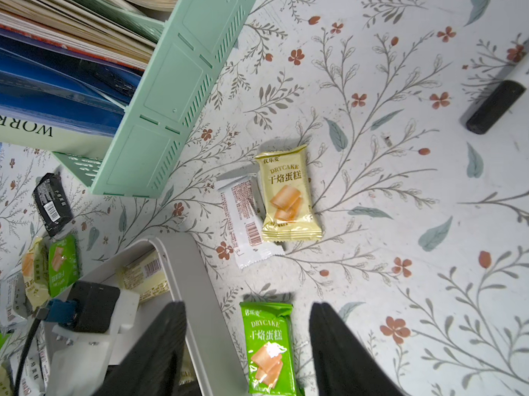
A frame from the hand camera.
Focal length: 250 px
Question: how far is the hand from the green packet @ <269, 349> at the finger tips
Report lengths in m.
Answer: 0.170

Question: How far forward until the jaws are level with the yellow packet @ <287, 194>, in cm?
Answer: 14.3

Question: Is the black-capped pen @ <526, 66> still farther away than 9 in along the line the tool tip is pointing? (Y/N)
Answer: N.

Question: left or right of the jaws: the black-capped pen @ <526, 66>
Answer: right

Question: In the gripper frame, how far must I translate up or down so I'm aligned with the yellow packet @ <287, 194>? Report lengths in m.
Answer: down 0.038

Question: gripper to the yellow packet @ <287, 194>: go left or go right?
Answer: right

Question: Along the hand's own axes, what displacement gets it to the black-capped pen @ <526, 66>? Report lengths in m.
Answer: right 0.198, then up 0.069, then forward 0.134

